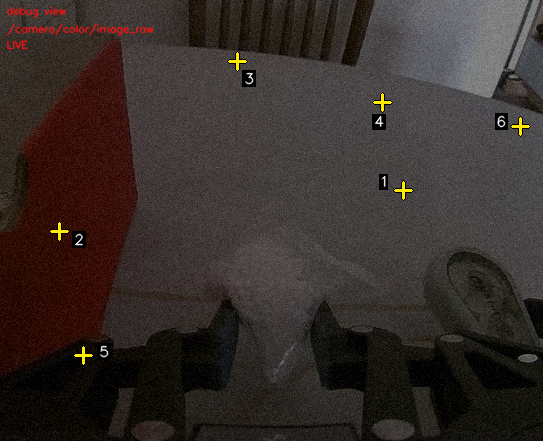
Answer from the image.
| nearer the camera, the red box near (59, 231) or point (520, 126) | the red box near (59, 231) |
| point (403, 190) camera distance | 28.1 cm |
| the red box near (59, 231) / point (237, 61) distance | 31.0 cm |
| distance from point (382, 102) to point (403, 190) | 12.5 cm |
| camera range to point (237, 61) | 39.1 cm |
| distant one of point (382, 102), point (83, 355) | point (382, 102) |
